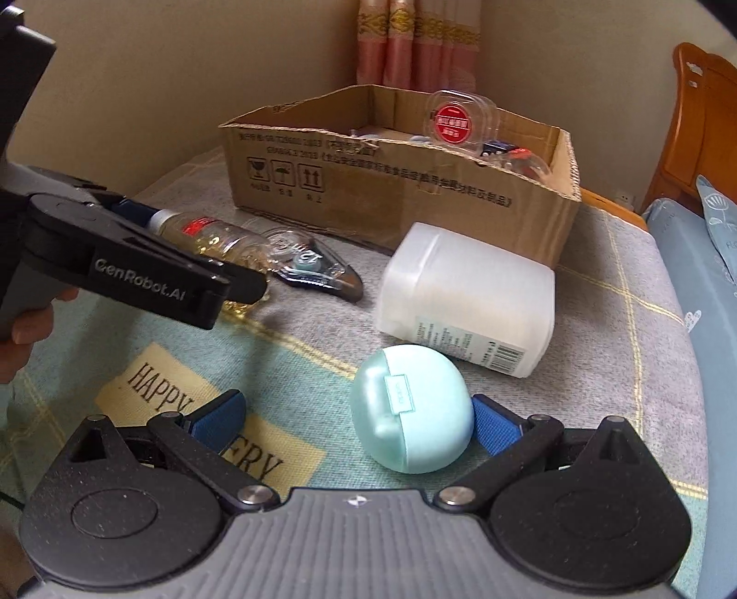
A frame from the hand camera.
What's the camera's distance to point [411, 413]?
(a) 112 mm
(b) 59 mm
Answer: (a) 112 mm
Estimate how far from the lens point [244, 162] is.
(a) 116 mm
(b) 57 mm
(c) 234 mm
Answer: (c) 234 mm
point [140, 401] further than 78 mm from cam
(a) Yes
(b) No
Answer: (a) Yes
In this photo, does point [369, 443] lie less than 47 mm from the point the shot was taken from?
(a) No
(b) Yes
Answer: (a) No
